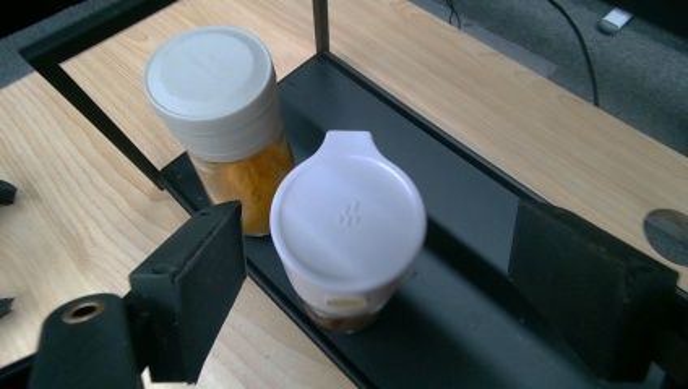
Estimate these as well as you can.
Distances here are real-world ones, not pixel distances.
**Question:** Measure the straight-line distance from point (224, 193) to point (484, 185). Reply in plain English.
**Answer:** The segment joining point (224, 193) and point (484, 185) has a length of 20.3 cm.

**Question:** How far into the scene is point (304, 146), counting from the camera? Reply in plain English.
**Answer:** The distance between the lens and point (304, 146) is 30.4 cm.

**Question:** Tell me the distance between the camera and point (599, 25). Reply in plain English.
**Answer:** The depth of point (599, 25) is 130.5 cm.

**Question:** Measure the straight-line distance from point (304, 146) to point (599, 25). Reply in plain English.
**Answer:** The real-world distance between point (304, 146) and point (599, 25) is approximately 152.6 cm.

